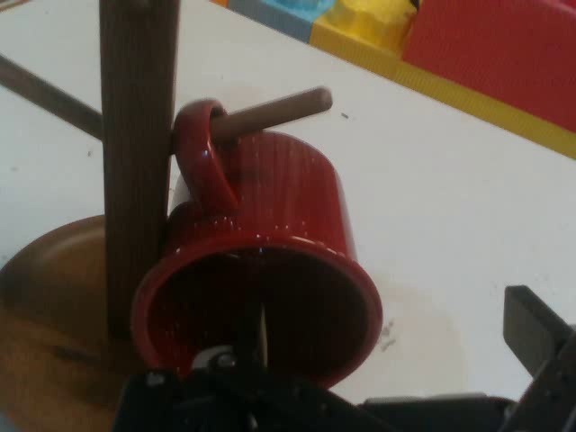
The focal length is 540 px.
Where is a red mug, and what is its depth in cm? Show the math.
Pixel: (261, 233)
Endpoints: (167, 231), (370, 278)
Span in pixels = sqrt((370 - 167)^2 + (278 - 231)^2) = 208 px
Real span ≈ 8.4 cm
Distance from the camera = focal length * real span / span in pixels = 540 * 8.4 / 208 = 21.8 cm
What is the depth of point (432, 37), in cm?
77.8
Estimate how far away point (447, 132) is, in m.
0.521
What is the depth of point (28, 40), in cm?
48.4
